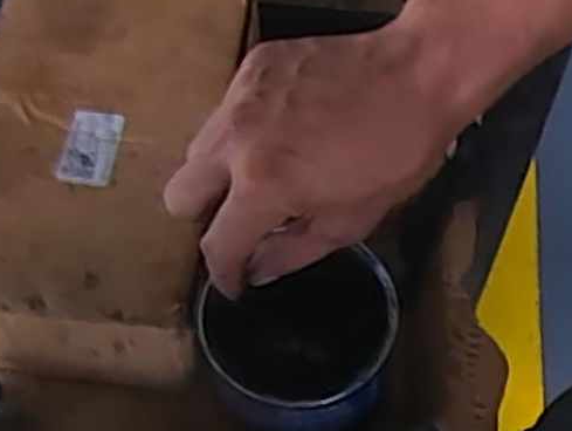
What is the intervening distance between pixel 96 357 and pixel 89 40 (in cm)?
19.9

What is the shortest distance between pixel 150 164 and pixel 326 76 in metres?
0.184

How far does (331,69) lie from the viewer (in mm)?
408

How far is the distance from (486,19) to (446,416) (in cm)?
22.4

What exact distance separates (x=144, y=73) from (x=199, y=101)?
0.039 meters

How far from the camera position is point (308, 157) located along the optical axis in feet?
1.286

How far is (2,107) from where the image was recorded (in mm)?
574

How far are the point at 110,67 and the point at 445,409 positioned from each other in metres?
0.288

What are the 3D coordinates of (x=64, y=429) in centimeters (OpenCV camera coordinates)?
(-13.1, 12.6, 55.8)

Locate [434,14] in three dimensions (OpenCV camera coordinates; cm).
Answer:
(6.4, -8.6, 40.3)

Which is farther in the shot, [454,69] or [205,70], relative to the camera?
[205,70]

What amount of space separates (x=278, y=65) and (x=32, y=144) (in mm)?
209

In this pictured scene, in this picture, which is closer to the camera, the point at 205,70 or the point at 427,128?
the point at 427,128

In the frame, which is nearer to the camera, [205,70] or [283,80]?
[283,80]

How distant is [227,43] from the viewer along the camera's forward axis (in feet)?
1.949

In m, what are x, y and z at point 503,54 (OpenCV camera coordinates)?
(0.092, -0.068, 0.393)

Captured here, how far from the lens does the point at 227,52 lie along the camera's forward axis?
0.592m

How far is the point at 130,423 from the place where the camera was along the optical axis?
55.6 cm

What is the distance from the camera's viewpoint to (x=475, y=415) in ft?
1.643

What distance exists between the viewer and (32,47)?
23.31 inches

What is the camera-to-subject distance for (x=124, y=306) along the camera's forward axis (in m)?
0.508

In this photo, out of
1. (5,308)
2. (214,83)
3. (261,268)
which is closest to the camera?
(261,268)

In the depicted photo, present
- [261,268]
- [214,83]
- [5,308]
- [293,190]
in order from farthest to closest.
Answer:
[214,83] → [5,308] → [261,268] → [293,190]
